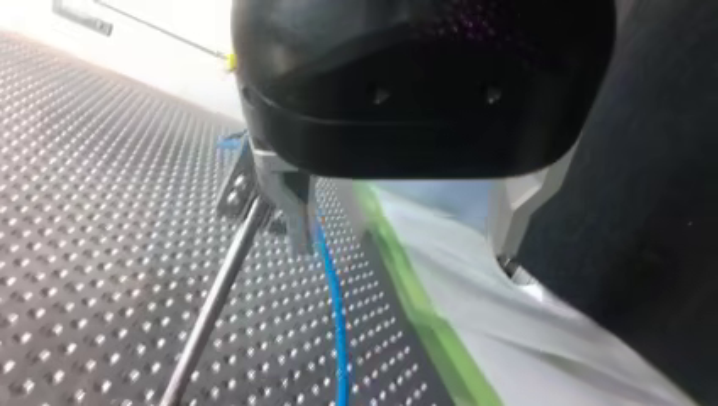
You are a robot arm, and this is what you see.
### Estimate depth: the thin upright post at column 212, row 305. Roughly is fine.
About 218 mm.

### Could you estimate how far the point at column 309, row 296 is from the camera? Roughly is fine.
About 402 mm.

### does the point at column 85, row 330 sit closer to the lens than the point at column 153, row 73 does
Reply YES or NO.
YES.

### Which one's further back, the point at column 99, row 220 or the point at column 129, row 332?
The point at column 99, row 220.

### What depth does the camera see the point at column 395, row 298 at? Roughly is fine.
About 477 mm.

